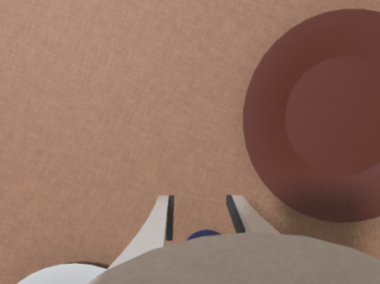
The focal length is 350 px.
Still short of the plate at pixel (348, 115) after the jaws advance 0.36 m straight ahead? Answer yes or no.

no

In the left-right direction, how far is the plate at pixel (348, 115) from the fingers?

190 mm right

